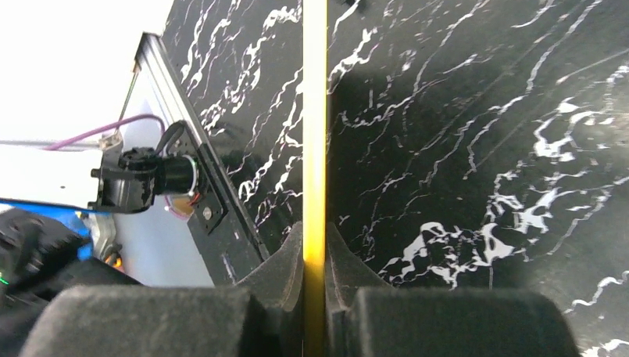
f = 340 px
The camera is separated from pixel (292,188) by four hundred fourteen millimetres.
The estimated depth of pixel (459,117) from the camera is two hundred seventy-nine millimetres.
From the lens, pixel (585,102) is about two hundred twenty-three millimetres away.
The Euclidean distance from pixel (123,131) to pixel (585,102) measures eight hundred thirty-three millimetres.
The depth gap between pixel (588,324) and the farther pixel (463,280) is fifty-five millimetres.
